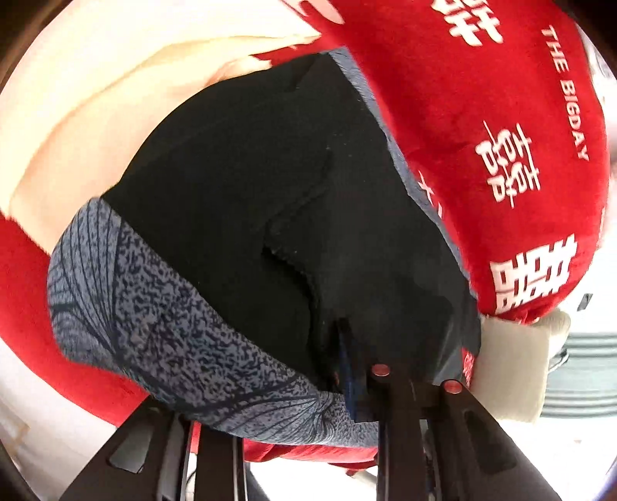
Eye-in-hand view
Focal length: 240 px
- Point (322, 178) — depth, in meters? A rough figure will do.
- Roughly 0.13 meters.
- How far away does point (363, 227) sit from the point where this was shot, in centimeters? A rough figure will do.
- Roughly 15 centimeters.
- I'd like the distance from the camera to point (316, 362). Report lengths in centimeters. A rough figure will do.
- Roughly 11 centimeters.
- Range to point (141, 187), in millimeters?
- Roughly 65 millimeters.
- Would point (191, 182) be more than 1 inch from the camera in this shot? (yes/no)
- Yes.
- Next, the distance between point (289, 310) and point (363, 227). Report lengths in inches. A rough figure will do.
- Roughly 3 inches.
